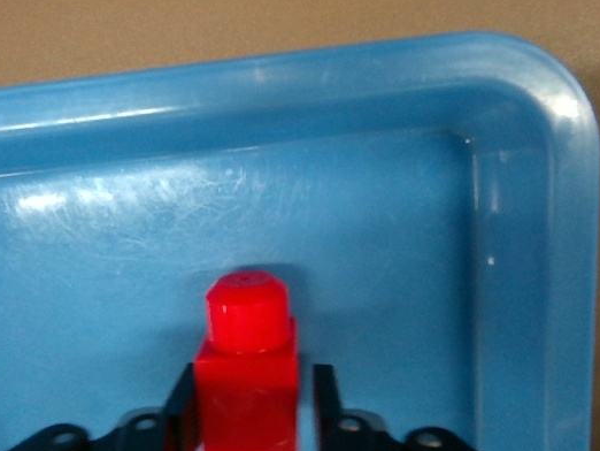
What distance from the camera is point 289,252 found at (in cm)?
15.7

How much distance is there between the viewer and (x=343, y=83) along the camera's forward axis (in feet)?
0.384

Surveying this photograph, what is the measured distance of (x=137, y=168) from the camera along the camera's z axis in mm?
151

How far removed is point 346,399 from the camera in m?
0.168

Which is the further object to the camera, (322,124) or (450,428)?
(450,428)

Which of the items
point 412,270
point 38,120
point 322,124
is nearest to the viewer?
point 38,120

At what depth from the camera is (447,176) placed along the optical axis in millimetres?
153

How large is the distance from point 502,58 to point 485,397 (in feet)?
0.389

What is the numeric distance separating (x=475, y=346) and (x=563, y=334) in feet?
0.114

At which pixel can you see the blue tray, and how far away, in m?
(397, 199), 0.154 m

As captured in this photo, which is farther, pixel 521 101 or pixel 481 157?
pixel 481 157

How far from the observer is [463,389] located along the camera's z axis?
168mm

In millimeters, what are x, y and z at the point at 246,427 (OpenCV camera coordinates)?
(-16, 62, 135)

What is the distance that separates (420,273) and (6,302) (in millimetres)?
152

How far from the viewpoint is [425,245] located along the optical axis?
0.158 meters

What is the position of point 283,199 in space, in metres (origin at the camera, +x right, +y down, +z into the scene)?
(-0.006, -0.009, 0.154)

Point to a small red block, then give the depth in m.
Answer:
[250, 387], 0.133 m

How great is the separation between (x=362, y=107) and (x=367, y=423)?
0.085m

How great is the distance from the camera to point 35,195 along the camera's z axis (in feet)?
0.499
